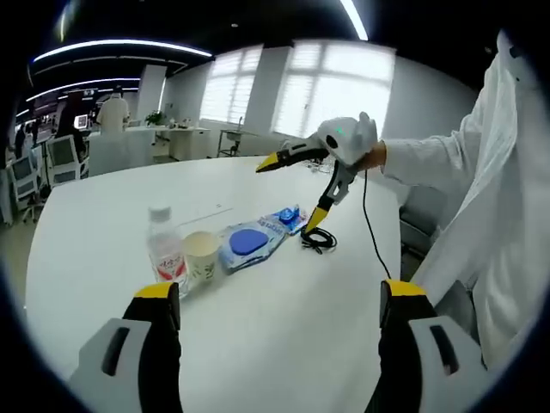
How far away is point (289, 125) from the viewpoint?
105.94 inches

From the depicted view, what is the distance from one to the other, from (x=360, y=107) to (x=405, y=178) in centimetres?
232.2

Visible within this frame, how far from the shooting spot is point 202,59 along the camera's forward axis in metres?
3.442

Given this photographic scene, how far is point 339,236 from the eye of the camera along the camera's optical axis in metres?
0.583

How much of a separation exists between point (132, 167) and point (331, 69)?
2744 millimetres

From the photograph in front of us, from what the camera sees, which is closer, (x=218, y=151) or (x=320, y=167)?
(x=320, y=167)

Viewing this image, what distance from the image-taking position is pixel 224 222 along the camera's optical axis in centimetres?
51.0

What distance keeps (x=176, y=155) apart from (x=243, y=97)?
188.3 centimetres

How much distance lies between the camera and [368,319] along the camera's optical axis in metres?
0.289

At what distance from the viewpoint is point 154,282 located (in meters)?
0.260

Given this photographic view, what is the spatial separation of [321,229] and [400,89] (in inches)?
93.14

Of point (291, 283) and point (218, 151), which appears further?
point (218, 151)

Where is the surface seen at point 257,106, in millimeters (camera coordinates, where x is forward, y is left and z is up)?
(2917, 414, 1782)

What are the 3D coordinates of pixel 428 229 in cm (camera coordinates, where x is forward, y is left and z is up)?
(145.7, -159.3, -26.0)

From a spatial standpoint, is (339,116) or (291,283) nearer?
(291,283)

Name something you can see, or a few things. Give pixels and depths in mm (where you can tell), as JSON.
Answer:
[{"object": "cream paper cup", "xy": [201, 253], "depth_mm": 274}, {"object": "blue-lidded wipes pack", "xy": [252, 241], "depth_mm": 446}, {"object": "white table", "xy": [284, 327], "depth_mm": 259}, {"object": "clear plastic bottle", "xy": [164, 249]}]

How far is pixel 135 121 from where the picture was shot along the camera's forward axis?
102.59 inches

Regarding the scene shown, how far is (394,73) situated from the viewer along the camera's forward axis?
158.7 centimetres
